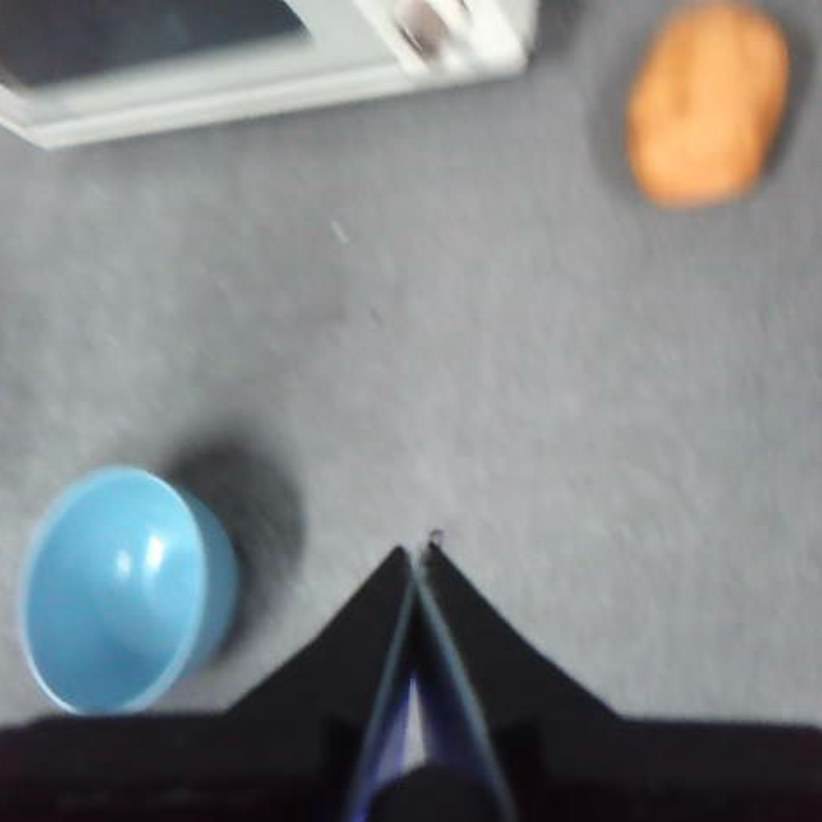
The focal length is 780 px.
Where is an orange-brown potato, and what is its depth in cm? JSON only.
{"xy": [706, 104], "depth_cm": 31.6}
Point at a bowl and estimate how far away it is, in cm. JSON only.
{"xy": [128, 589], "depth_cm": 44.7}
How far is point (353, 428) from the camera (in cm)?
41.3
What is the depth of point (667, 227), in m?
0.363
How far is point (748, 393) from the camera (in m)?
0.331
